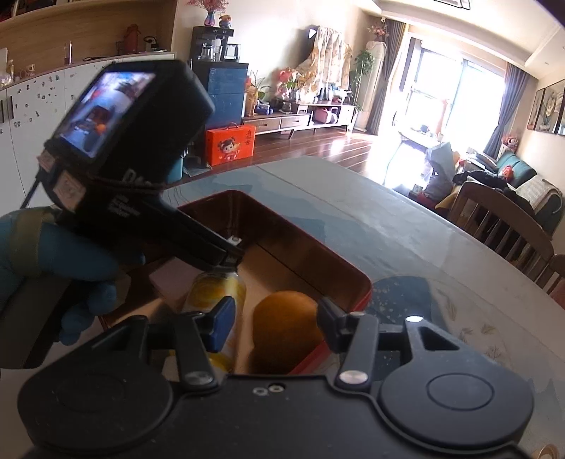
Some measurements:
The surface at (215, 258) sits 5.7 inches from the camera.
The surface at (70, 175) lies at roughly 3.3 inches from the camera.
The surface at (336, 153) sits 118.6 inches from the camera.
